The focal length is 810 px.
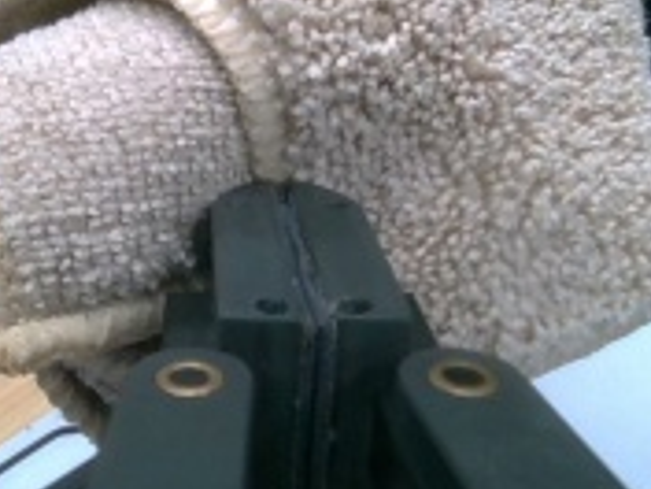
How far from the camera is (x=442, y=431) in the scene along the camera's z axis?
0.07 metres

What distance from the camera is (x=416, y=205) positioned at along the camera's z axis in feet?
0.38

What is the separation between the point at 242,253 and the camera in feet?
0.29

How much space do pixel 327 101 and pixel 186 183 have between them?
0.085 ft

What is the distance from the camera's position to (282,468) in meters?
0.08

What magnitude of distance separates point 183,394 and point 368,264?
2.9 centimetres

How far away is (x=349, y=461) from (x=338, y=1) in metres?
0.07

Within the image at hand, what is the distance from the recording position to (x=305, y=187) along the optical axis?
0.342 feet

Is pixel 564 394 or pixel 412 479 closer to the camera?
pixel 412 479

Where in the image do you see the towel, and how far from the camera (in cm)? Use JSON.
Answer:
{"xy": [375, 75], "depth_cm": 12.1}

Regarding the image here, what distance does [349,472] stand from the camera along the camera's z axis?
84mm

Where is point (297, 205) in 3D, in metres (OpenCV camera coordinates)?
(-0.004, -0.005, 0.099)

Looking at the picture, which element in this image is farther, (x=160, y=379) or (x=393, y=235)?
(x=393, y=235)

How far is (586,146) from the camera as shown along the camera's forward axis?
135 mm

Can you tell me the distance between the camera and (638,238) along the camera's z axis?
14.0 cm

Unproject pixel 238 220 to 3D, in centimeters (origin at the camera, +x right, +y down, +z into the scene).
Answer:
(-1.0, -0.3, 9.4)

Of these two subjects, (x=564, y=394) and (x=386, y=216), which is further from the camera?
(x=564, y=394)
